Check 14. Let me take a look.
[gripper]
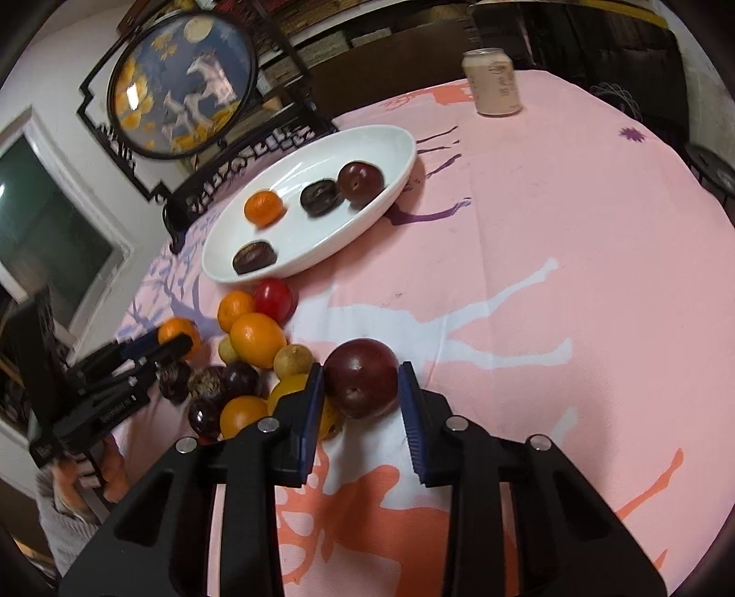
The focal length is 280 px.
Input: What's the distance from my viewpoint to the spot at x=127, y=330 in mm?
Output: Its depth is about 381 millimetres.
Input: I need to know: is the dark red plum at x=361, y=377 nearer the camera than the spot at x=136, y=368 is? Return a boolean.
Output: true
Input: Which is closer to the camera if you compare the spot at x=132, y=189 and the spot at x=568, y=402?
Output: It's the spot at x=568, y=402.
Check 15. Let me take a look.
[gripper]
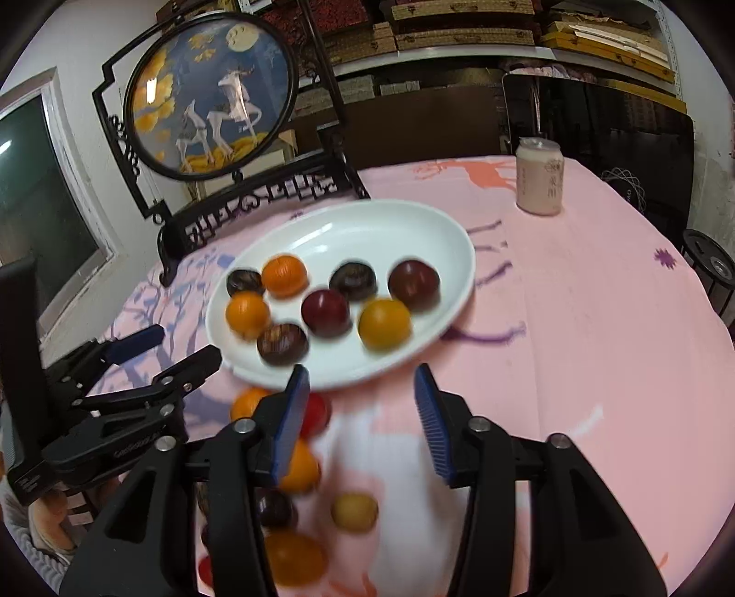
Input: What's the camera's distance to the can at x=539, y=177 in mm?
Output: The depth is 261 millimetres.
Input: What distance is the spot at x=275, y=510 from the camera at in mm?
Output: About 116 millimetres.
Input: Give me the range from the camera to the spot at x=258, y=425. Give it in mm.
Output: The camera is 77 millimetres from the spot at x=258, y=425.
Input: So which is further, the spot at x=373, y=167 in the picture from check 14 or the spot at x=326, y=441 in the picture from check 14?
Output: The spot at x=373, y=167 in the picture from check 14 sits farther back.
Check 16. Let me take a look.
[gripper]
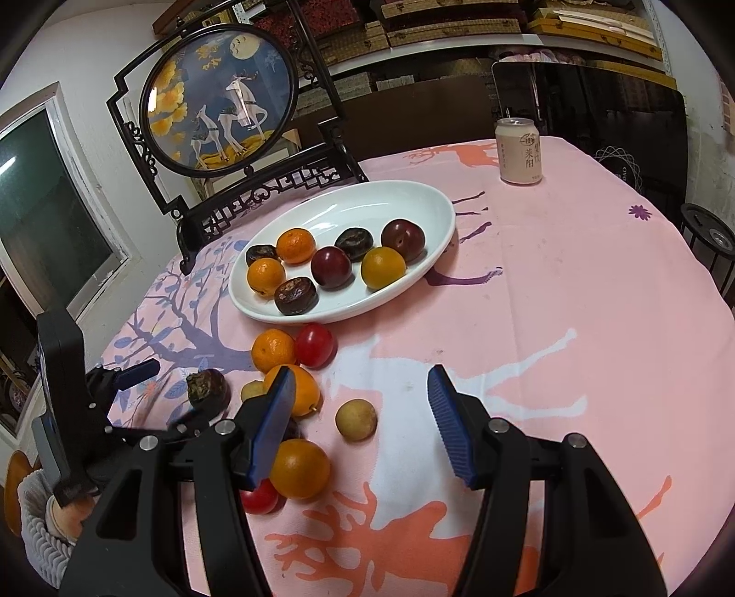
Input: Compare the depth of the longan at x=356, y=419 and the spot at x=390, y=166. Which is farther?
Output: Looks like the spot at x=390, y=166.
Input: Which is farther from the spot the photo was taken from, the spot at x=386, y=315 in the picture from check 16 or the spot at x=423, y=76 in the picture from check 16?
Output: I'd go with the spot at x=423, y=76 in the picture from check 16.
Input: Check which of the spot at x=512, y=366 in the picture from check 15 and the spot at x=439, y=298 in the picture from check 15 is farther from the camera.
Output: The spot at x=439, y=298 in the picture from check 15 is deeper.
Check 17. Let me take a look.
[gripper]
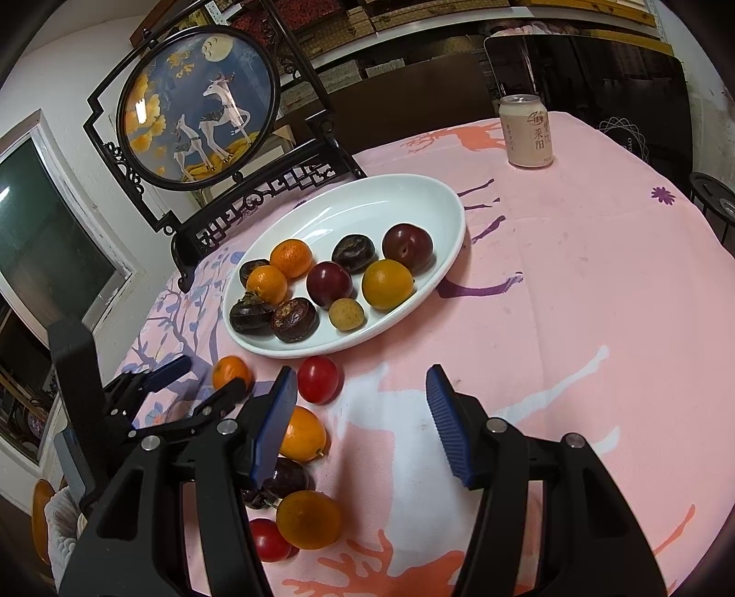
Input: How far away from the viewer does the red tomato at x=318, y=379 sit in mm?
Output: The camera is 178 millimetres from the red tomato at x=318, y=379.
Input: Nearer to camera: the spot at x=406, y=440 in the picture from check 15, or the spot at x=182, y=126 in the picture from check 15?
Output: That's the spot at x=406, y=440 in the picture from check 15.
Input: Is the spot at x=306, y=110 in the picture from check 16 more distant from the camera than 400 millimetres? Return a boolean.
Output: true
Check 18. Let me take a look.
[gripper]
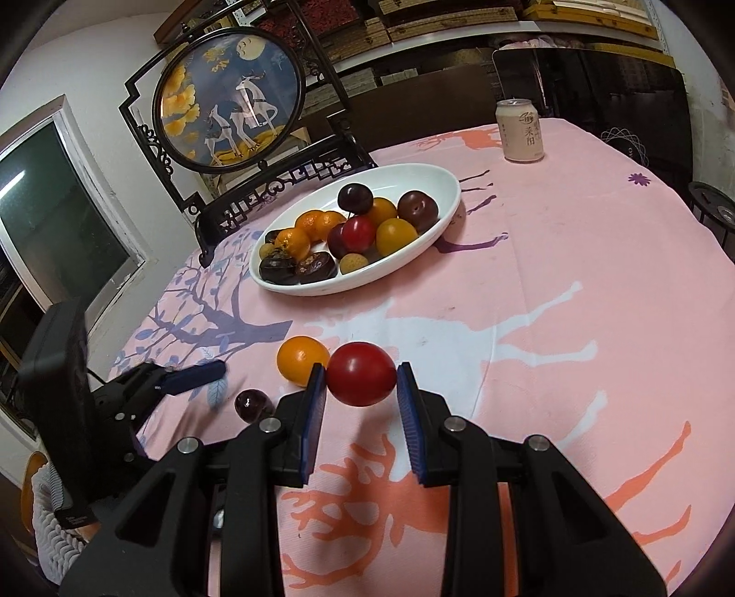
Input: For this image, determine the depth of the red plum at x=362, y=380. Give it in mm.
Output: Roughly 114 millimetres from the viewpoint.
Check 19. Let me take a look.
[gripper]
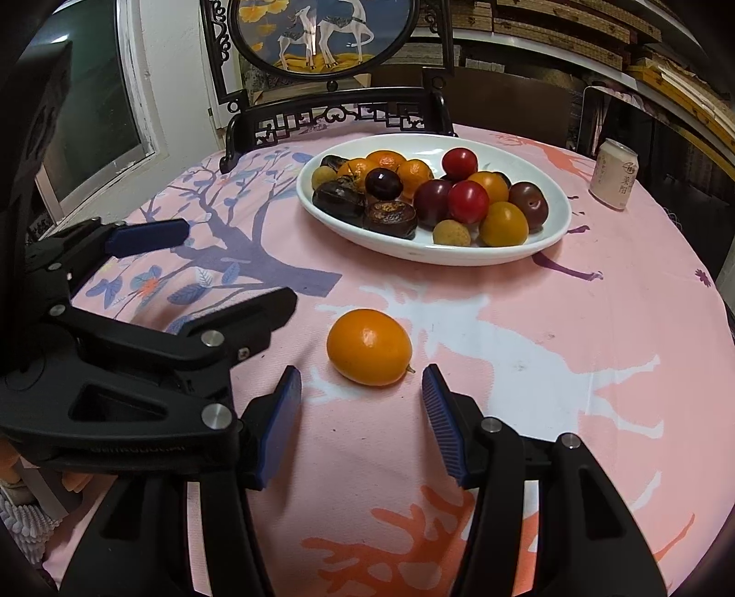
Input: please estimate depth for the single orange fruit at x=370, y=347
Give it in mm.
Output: Its depth is about 124 millimetres.
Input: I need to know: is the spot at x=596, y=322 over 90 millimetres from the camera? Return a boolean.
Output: true
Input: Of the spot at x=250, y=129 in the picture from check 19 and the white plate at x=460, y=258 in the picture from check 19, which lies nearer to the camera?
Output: the white plate at x=460, y=258 in the picture from check 19
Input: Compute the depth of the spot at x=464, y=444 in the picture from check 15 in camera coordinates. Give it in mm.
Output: Close to 71 millimetres.
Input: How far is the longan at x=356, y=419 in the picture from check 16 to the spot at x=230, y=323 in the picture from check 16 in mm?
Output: Best guess: 201 millimetres.
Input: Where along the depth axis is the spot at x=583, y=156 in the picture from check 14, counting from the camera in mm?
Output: Around 168 millimetres.
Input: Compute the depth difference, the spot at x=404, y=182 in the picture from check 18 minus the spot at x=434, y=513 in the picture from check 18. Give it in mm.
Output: Roughly 247 millimetres.
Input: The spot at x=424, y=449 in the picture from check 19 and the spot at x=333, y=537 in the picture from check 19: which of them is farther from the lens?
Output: The spot at x=424, y=449 in the picture from check 19, by depth.
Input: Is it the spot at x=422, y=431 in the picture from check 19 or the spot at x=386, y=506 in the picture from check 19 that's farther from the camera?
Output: The spot at x=422, y=431 in the picture from check 19, it's more distant.
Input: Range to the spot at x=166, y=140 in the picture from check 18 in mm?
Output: Depth: 382 millimetres.
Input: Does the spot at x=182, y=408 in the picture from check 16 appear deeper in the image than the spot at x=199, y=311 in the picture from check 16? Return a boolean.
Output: false
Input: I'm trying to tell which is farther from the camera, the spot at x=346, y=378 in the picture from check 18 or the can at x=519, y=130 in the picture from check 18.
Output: The farther one is the can at x=519, y=130 in the picture from check 18.
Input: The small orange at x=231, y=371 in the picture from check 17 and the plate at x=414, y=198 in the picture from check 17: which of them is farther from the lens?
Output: The plate is farther.
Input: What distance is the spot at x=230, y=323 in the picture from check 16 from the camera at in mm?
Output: 288 millimetres, roughly.
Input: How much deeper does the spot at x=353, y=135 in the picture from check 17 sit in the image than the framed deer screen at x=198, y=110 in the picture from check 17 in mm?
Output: The gap is 688 millimetres.
